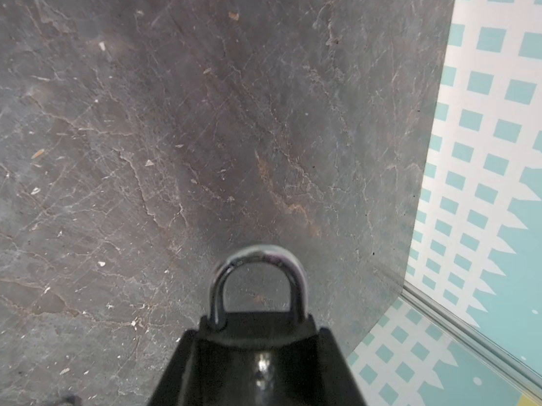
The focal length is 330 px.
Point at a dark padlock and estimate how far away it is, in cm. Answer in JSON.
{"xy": [257, 355], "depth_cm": 8.0}
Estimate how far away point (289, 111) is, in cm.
29.9
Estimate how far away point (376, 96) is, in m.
0.38
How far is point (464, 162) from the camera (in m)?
0.56
